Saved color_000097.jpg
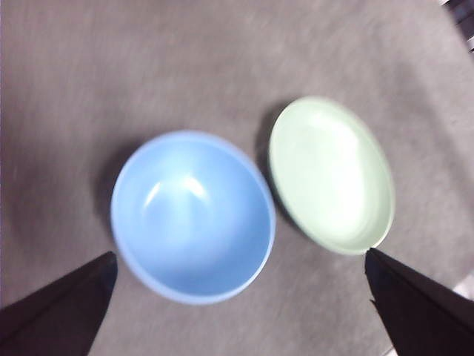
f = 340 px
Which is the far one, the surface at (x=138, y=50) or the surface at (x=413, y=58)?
The surface at (x=413, y=58).
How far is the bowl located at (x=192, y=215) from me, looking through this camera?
12.3 inches.
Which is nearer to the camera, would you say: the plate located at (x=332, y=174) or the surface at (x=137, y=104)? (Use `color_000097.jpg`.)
The surface at (x=137, y=104).
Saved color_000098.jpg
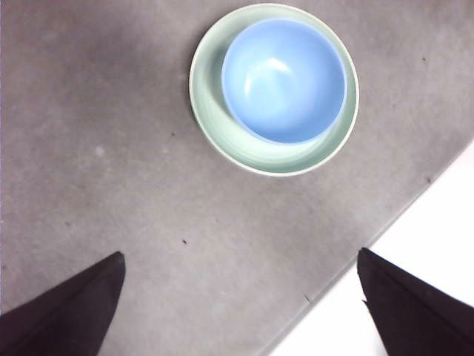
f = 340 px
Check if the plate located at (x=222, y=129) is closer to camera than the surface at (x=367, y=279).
Nope.
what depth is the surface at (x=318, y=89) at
15.4 inches.
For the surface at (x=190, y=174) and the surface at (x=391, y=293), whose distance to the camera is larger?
The surface at (x=190, y=174).
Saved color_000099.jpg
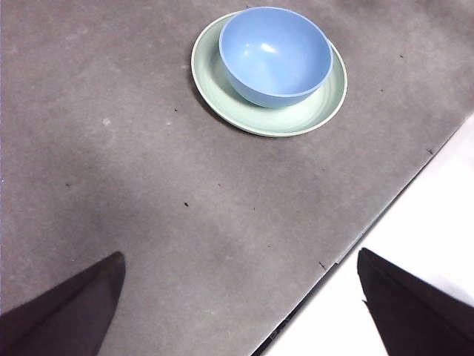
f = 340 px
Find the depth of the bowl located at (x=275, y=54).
17.8 inches.
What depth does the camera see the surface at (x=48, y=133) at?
14.7 inches.
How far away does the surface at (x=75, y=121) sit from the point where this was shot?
15.0 inches.
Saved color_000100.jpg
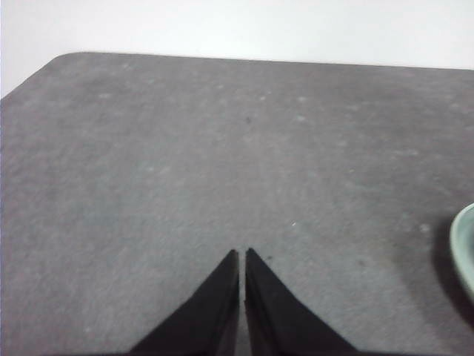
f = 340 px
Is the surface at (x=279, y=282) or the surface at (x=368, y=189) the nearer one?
The surface at (x=279, y=282).
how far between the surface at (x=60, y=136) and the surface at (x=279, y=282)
14.9 inches.
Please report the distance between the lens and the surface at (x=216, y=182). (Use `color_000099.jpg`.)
14.8 inches.
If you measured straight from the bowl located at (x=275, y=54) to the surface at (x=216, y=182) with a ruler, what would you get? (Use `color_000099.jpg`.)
7.9 inches.
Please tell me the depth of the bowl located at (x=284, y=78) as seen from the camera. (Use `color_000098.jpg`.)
16.1 inches.
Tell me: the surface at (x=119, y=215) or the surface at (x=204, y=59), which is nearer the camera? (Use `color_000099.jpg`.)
The surface at (x=119, y=215).
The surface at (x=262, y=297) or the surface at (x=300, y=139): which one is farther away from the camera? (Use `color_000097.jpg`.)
The surface at (x=300, y=139).
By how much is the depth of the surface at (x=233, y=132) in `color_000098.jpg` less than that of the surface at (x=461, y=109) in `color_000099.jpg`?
3.3 inches.
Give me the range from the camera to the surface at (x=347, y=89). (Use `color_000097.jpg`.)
20.6 inches.
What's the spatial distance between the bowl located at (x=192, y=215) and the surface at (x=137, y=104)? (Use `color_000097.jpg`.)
4.7 inches.
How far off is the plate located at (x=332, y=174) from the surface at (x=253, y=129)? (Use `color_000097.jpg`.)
4.8 inches.
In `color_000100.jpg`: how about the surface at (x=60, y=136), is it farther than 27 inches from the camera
Nope.
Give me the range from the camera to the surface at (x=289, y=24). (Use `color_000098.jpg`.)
14.2 inches.
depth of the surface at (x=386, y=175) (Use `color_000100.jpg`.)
14.6 inches.
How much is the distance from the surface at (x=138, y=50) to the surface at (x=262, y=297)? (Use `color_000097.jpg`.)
11.0 inches.
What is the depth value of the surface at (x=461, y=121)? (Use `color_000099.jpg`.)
18.4 inches.
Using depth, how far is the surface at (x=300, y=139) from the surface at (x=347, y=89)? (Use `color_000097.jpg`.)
6.4 inches.
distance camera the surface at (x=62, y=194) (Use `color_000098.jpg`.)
14.2 inches.
